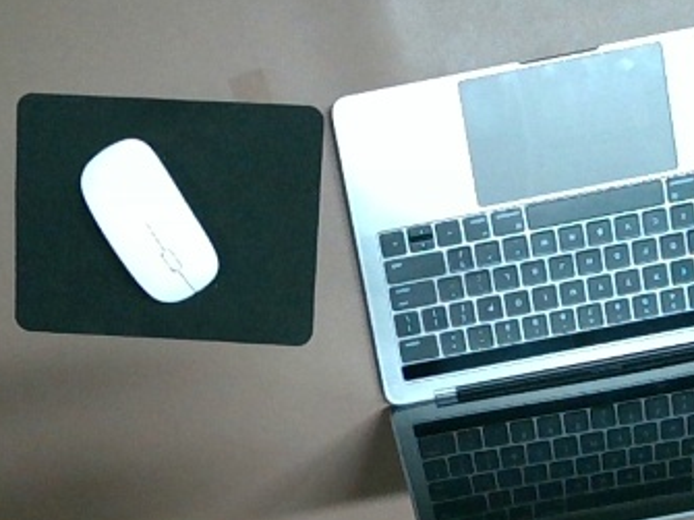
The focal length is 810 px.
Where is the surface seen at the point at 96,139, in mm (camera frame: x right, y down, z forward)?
(-168, -80, 532)

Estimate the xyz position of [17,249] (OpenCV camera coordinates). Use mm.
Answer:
(-225, -7, 536)

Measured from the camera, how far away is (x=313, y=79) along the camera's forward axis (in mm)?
534

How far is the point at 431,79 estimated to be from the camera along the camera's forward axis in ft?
1.747

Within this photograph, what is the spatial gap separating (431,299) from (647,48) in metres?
0.213

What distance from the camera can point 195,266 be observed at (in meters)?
0.526

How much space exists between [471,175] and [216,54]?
0.186m

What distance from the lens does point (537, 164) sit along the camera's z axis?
53.9 centimetres

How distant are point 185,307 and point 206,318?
0.052 ft

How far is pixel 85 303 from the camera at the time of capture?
0.541m

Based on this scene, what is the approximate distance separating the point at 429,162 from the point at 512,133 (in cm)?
5.7

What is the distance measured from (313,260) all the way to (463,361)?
123 millimetres

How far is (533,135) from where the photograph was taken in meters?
0.537

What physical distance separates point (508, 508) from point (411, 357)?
0.549 ft

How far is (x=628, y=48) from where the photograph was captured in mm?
536

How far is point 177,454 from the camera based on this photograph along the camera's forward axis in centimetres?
55.3

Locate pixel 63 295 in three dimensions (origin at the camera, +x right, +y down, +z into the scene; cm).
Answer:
(-19.5, 2.4, 54.0)

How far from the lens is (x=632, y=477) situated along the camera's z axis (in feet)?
1.332
